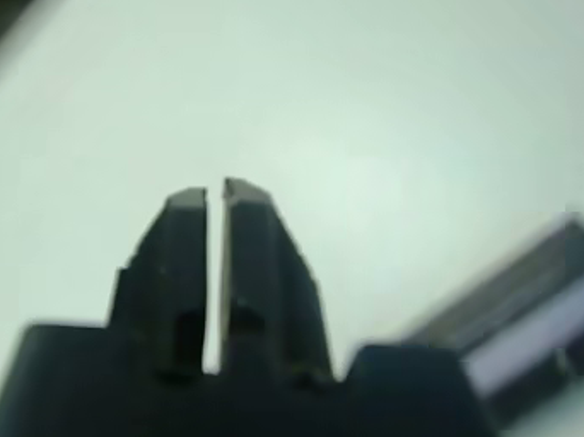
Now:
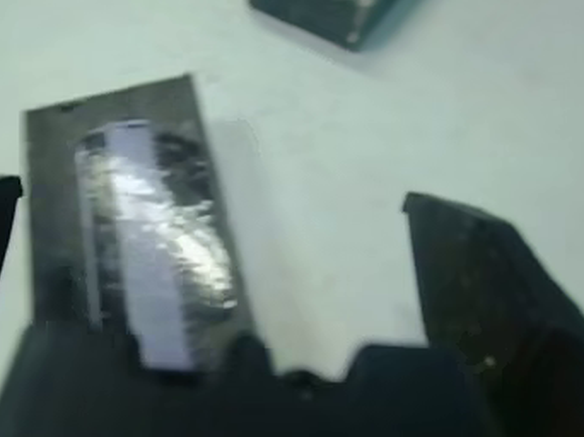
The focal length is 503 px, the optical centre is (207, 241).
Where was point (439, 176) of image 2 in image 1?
out of view
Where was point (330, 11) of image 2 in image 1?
out of view
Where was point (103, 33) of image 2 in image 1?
[564, 197]
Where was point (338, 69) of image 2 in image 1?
out of view
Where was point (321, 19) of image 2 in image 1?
out of view
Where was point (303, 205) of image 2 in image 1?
out of view
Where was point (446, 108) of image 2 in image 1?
out of view
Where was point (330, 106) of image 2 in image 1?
out of view
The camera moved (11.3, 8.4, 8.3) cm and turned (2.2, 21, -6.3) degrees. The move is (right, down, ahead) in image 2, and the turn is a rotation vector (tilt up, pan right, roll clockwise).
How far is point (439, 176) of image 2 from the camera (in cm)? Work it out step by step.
Same point in image 1: out of view, so can't triangulate
Depth ~ 15.3 cm
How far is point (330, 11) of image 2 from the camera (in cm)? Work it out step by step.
Same point in image 1: out of view, so can't triangulate
Depth ~ 17.1 cm
